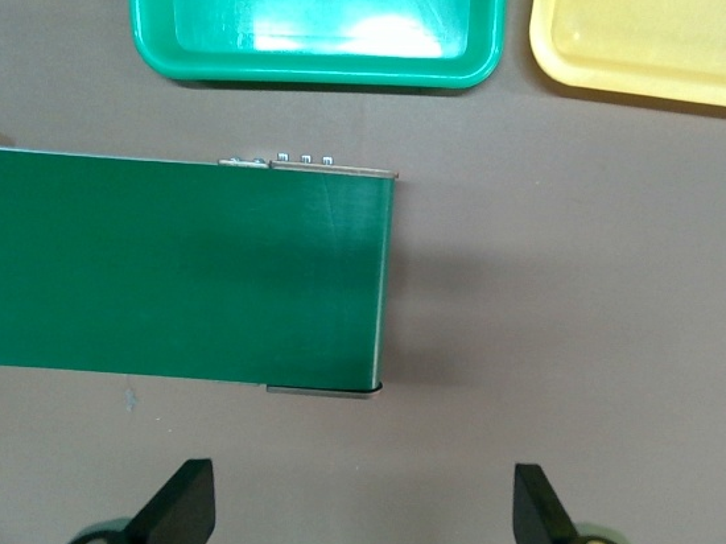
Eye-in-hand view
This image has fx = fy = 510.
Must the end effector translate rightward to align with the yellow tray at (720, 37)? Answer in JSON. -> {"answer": true}
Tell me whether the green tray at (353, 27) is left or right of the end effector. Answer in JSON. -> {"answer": "left"}
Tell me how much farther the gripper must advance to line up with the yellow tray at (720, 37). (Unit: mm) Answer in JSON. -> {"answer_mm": 230}
